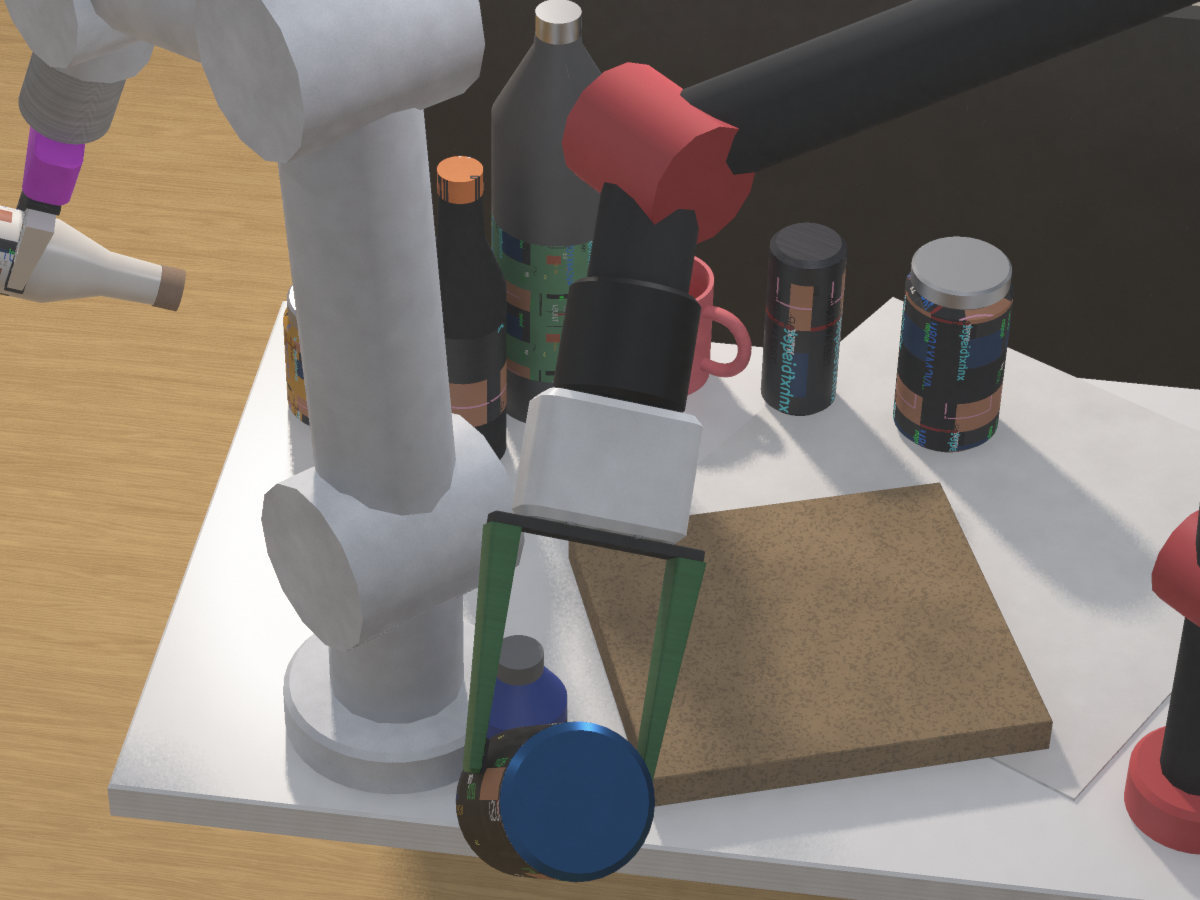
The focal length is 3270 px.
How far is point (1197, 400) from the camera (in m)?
2.32
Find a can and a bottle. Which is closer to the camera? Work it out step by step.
Can: pixel (557, 802), depth ≈ 150.5 cm
Bottle: pixel (471, 302), depth ≈ 215.2 cm
Comparison: 150.5 < 215.2
Closer to the camera: can
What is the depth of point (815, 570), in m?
2.13
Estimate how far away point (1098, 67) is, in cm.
248.7
